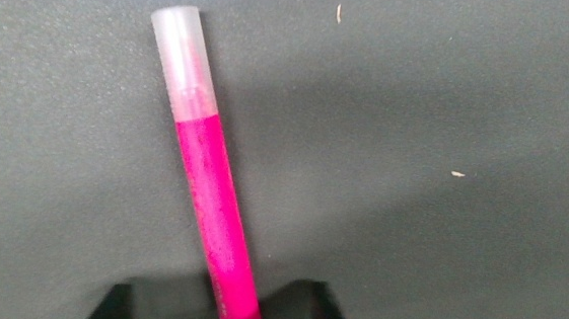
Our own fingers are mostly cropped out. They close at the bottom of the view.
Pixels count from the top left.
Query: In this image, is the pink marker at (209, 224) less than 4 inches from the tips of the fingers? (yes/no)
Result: Yes
